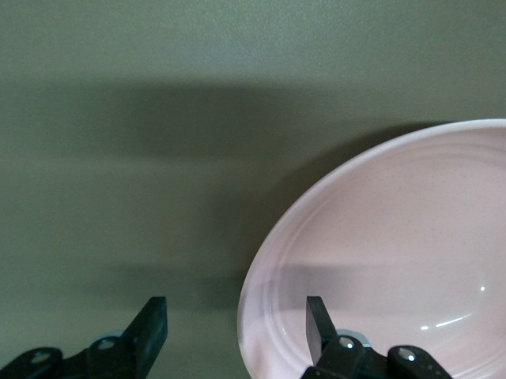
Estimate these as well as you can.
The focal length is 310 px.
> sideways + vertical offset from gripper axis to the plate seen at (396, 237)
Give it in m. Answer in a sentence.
Translate 0.083 m to the right and 0.040 m up.
